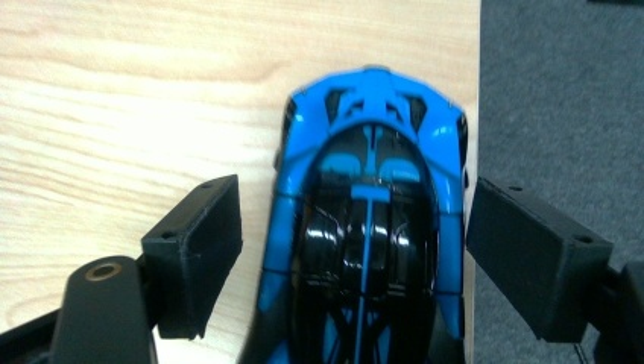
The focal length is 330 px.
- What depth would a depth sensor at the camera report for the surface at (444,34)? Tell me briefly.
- 0.162 meters or so.
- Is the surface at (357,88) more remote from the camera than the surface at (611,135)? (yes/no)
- No.
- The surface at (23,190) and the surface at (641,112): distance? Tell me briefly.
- Straight line: 1.147 meters.
